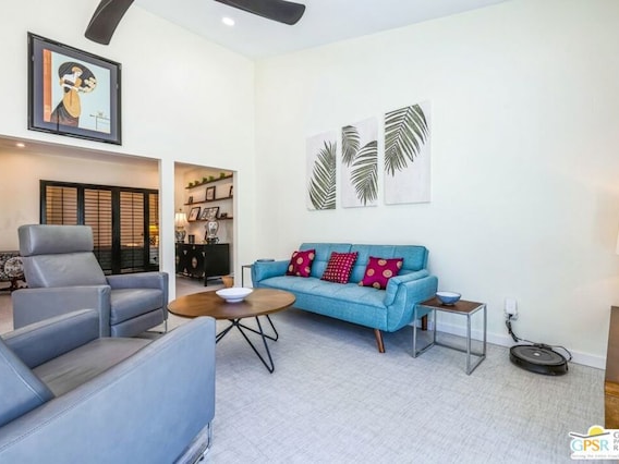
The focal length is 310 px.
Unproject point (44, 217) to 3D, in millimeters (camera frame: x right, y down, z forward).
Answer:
(-4723, -265, 5720)

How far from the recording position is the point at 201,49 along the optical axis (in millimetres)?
4440

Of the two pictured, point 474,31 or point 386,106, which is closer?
point 474,31

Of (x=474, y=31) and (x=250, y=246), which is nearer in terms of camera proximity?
(x=474, y=31)

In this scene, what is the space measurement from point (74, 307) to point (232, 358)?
4.07 feet

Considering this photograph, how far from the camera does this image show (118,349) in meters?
1.60

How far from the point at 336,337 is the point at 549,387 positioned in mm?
1671

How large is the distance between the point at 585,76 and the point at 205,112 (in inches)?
169

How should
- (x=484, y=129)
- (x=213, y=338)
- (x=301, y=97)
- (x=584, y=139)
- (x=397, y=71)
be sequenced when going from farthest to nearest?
(x=301, y=97) > (x=397, y=71) > (x=484, y=129) > (x=584, y=139) > (x=213, y=338)

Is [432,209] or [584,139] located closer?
[584,139]

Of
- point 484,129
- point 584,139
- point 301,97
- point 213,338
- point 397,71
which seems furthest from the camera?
point 301,97

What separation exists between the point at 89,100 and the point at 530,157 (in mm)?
4503

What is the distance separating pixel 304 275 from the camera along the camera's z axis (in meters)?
3.70

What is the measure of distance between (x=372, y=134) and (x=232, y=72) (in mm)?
2635

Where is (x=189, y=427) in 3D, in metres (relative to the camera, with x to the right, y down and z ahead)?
(-0.50, 0.82, 1.32)

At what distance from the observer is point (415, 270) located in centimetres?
302

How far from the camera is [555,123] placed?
2425 mm

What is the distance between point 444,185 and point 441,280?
0.95 m

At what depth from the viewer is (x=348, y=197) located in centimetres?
382

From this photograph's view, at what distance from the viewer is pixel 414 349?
2517 mm

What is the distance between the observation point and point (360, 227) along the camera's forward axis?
12.3ft

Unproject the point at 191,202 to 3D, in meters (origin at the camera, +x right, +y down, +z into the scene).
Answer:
(-2.68, -0.69, 7.19)

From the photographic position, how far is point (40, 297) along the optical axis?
2.52m
